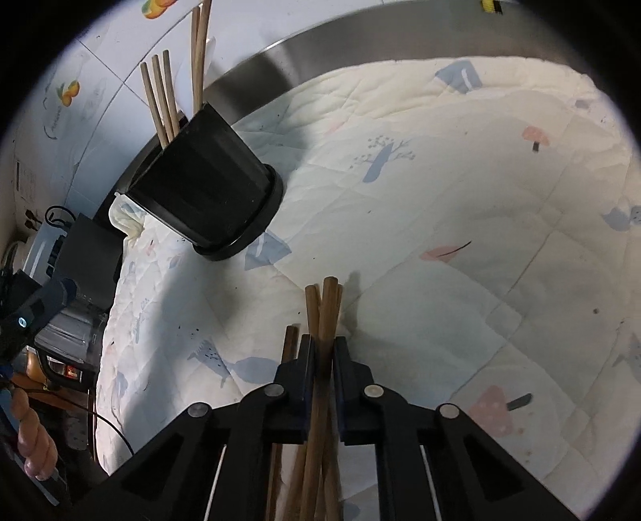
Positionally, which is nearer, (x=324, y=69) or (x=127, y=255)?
(x=324, y=69)

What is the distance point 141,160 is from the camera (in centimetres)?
28.6

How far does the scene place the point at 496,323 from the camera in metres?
0.10

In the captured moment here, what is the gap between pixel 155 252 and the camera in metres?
0.31

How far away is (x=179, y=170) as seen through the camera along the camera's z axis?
0.14m

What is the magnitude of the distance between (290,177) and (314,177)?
0.03 m

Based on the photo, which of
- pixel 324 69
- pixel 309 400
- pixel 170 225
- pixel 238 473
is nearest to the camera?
pixel 238 473

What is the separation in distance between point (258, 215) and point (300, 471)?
0.19 metres

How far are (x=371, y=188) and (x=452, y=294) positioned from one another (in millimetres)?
96

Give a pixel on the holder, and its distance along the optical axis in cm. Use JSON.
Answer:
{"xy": [208, 192], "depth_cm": 16.2}

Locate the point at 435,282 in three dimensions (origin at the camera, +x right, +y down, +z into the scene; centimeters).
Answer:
(6.1, 0.3, 12.2)

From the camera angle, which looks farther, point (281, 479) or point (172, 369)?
point (172, 369)

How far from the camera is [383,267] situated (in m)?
0.14

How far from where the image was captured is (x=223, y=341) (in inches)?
6.81

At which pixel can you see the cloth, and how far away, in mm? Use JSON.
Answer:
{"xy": [441, 160], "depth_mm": 150}

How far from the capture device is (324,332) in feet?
0.41

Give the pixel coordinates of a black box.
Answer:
[88, 257]

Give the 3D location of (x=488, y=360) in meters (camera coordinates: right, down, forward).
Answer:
(0.080, 0.040, 0.092)

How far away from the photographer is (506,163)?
0.12 metres

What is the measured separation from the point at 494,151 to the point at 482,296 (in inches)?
4.54
